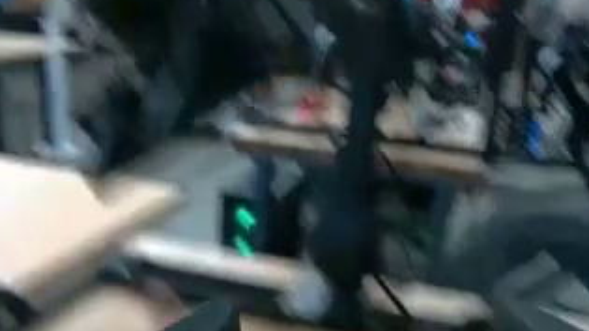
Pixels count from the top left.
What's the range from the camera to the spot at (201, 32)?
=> 332 mm
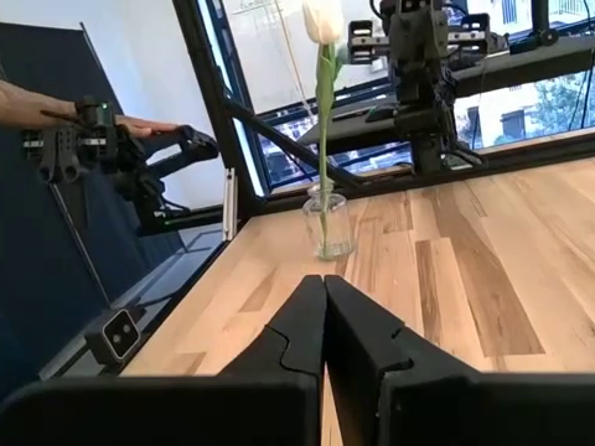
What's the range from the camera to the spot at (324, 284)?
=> 98 mm
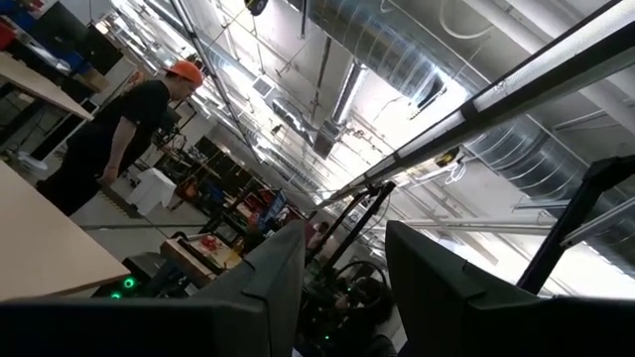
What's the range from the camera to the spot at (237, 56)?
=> 5415 mm
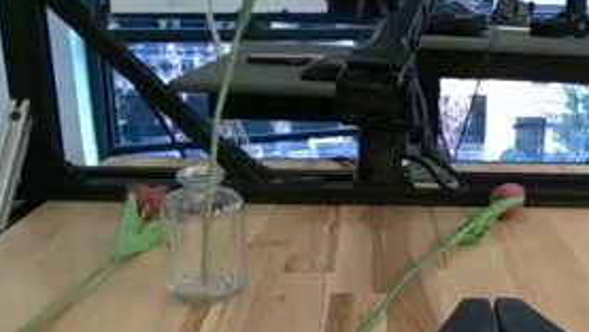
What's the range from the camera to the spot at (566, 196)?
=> 744 mm
